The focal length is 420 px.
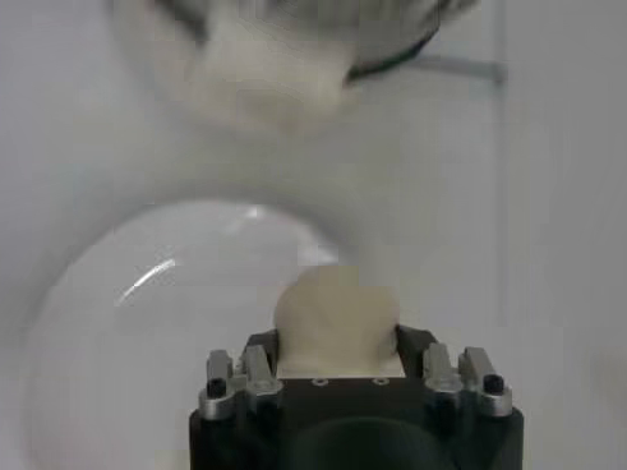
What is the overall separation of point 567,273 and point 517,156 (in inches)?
7.01

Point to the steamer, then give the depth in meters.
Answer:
(293, 38), 0.240 meters

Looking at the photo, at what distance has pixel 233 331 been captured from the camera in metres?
0.40

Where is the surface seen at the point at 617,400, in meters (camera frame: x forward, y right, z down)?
(0.588, 0.435, 0.236)

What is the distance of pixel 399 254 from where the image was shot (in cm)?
48.4

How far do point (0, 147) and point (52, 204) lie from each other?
61mm

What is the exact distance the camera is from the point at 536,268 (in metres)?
0.56

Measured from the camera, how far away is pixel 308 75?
247mm

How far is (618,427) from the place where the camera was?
0.58m

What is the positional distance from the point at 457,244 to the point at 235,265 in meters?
0.27

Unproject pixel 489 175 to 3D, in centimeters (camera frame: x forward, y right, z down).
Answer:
(54.2, 22.8, -7.7)

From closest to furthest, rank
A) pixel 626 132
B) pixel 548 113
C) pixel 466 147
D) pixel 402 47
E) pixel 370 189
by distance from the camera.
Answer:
1. pixel 402 47
2. pixel 370 189
3. pixel 466 147
4. pixel 548 113
5. pixel 626 132

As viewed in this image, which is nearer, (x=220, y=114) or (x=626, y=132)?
(x=220, y=114)

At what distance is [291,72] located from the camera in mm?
243

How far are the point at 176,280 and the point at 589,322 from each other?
55.4 cm

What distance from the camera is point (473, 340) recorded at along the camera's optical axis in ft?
1.67

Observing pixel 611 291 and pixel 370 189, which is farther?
pixel 611 291

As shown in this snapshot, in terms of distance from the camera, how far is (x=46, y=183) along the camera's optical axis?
0.36m
